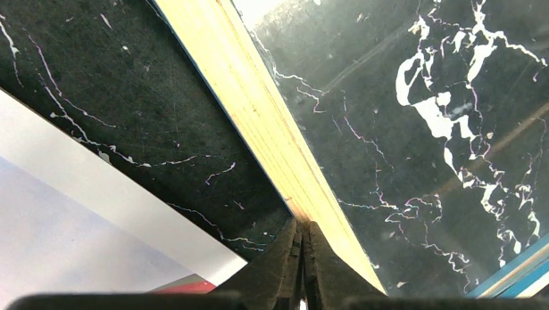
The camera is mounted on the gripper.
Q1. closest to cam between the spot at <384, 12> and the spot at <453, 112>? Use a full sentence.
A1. Depth-wise, of the spot at <384, 12> and the spot at <453, 112>, the nearer is the spot at <384, 12>.

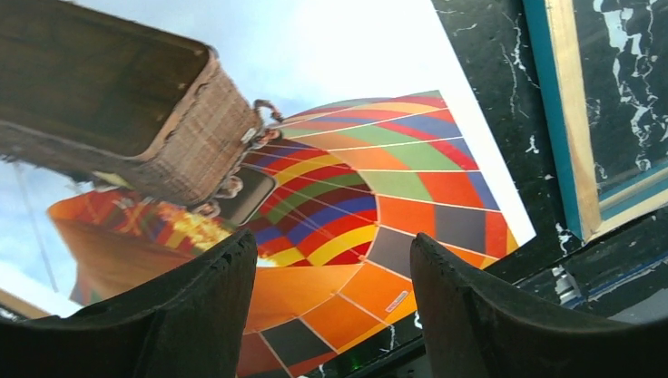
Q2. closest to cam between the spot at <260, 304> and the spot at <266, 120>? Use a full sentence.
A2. Depth-wise, of the spot at <260, 304> and the spot at <266, 120>, the nearer is the spot at <266, 120>.

